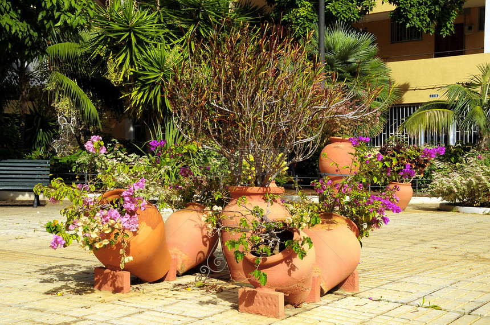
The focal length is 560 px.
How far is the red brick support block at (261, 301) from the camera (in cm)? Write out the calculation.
Opposite edges: (238, 298), (284, 305)
Real size ≈ 37.0 cm
Size in pixels = √((284 - 238)² + (305 - 298)²) = 47 px
Depth = focal length · real size / size in pixels = 560 · 37.0 / 47 = 440.9 cm
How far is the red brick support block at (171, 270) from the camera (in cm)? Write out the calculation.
Opposite edges: (176, 255), (167, 281)
Real size ≈ 27.7 cm
Size in pixels = √((176 - 167)² + (281 - 255)²) = 28 px
Depth = focal length · real size / size in pixels = 560 · 27.7 / 28 = 554.0 cm
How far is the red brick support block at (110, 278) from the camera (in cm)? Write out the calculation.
Opposite edges: (94, 277), (130, 283)
Real size ≈ 34.2 cm
Size in pixels = √((130 - 94)² + (283 - 277)²) = 36 px
Depth = focal length · real size / size in pixels = 560 · 34.2 / 36 = 532.0 cm
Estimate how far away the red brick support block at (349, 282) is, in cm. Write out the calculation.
Opposite edges: (355, 270), (355, 292)
Real size ≈ 21.2 cm
Size in pixels = 292 - 270 = 22 px
Depth = focal length · real size / size in pixels = 560 · 21.2 / 22 = 539.6 cm
